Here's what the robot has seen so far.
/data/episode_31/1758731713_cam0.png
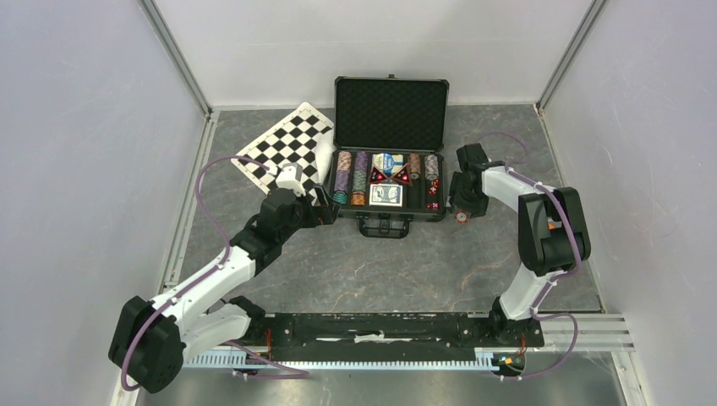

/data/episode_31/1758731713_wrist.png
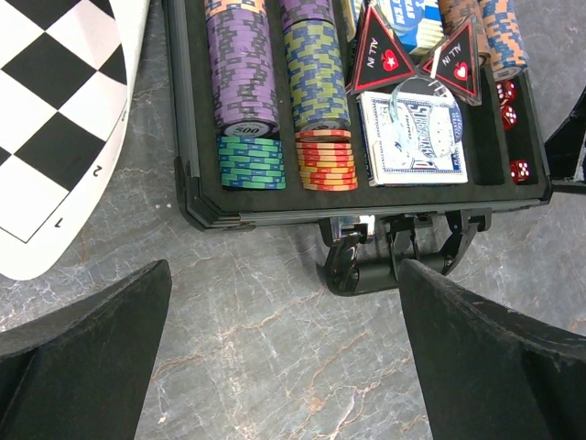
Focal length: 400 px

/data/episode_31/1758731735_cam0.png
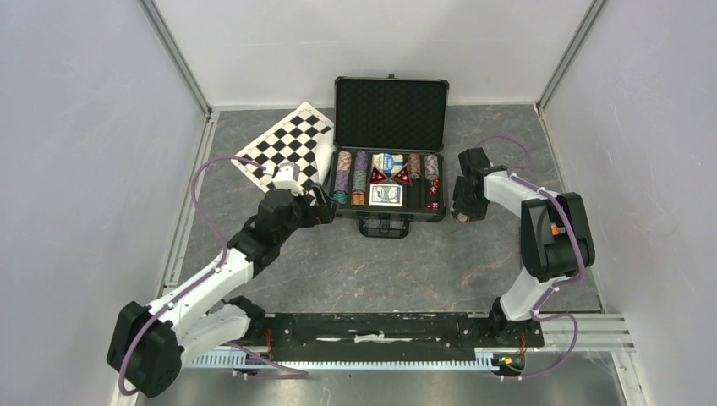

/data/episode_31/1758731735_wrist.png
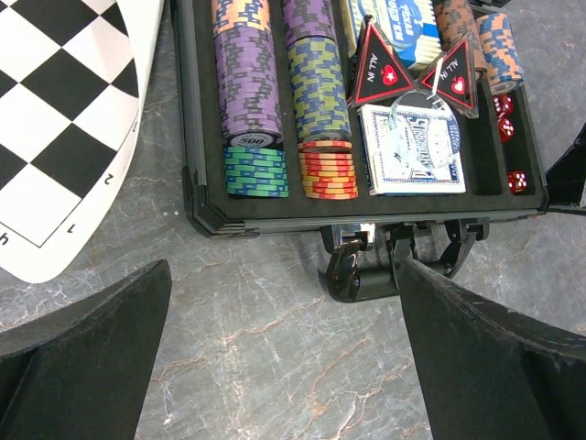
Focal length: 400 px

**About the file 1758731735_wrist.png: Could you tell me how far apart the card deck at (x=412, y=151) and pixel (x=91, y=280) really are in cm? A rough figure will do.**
23 centimeters

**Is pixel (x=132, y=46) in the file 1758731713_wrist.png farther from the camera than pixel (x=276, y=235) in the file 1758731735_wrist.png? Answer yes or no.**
No

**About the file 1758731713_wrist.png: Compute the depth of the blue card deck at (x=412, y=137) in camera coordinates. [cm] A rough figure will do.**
28 centimeters

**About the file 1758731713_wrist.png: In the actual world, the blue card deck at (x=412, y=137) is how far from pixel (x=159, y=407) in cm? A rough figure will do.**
24 centimeters

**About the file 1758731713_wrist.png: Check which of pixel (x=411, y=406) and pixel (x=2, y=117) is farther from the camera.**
Pixel (x=411, y=406)

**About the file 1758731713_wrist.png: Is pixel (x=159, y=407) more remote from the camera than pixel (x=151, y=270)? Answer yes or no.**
Yes

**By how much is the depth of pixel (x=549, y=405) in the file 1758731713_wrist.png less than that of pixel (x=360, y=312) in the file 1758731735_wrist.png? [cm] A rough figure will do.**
26 centimeters

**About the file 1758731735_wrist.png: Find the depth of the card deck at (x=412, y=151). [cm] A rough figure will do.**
29 centimeters

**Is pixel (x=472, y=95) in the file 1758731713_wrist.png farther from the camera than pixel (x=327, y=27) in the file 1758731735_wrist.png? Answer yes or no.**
Yes

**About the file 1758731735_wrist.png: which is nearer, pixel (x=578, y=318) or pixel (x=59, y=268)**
Pixel (x=59, y=268)

